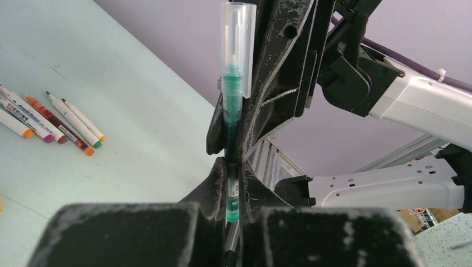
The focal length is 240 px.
The gap from the gripper tips to the white pen located at [59, 105] is around 332 mm.
The yellow cap located at [28, 133] sits 306 mm from the gripper's fingertips.
